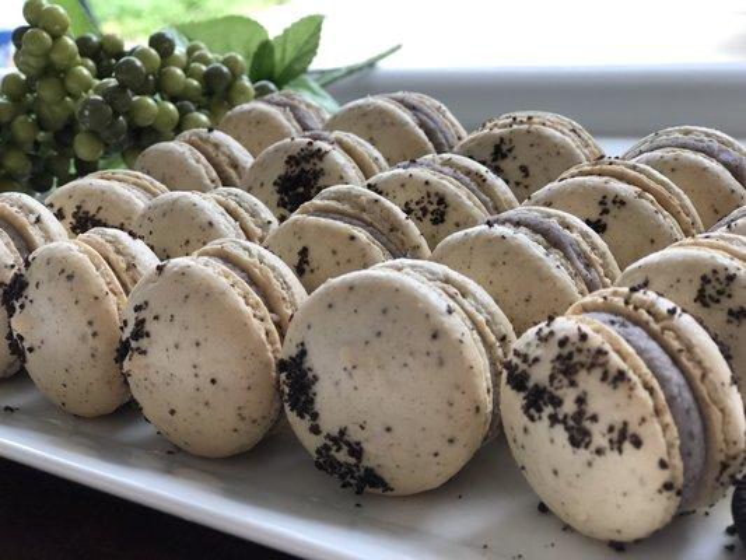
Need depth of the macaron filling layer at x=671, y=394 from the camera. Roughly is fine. about 31 centimetres
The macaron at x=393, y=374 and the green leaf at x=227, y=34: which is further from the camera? the green leaf
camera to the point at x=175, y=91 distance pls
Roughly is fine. about 52 centimetres
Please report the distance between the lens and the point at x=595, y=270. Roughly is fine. about 37 centimetres
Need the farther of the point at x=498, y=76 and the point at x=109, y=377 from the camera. the point at x=498, y=76
